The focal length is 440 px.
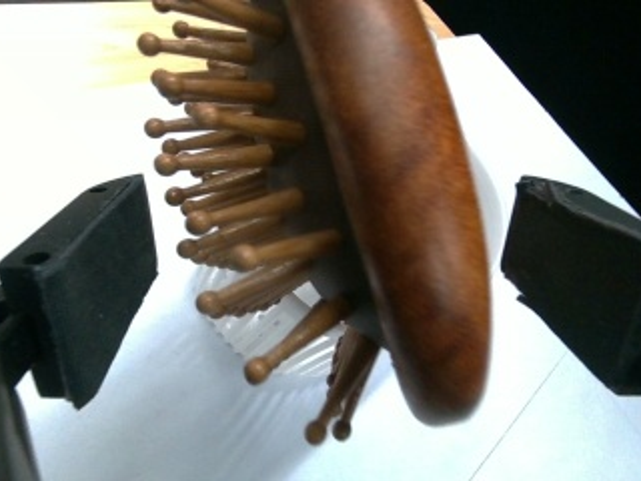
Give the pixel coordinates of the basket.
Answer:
(269,335)

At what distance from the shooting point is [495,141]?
1.409 ft

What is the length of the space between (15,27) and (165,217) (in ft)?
0.546

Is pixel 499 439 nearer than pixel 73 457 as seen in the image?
No

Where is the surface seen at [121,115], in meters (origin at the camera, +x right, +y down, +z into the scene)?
(-0.119, -0.075, 0.253)

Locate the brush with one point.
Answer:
(389, 201)

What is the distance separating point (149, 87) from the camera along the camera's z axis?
27.4cm

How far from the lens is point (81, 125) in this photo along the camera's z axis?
0.780ft

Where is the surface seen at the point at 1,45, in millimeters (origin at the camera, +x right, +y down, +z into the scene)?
(-194, -119, 252)

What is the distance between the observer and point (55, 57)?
26.3cm

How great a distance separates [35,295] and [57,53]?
27.1 cm

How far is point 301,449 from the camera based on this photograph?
0.205 meters

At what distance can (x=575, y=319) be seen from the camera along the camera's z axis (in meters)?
0.084

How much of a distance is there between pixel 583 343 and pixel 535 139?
44.2 centimetres

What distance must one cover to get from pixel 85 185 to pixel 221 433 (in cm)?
14.3

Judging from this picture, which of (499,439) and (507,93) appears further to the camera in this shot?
(507,93)

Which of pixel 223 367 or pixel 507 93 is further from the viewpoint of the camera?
pixel 507 93

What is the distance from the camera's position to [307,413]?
0.214 meters

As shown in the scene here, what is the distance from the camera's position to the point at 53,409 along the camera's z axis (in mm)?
169
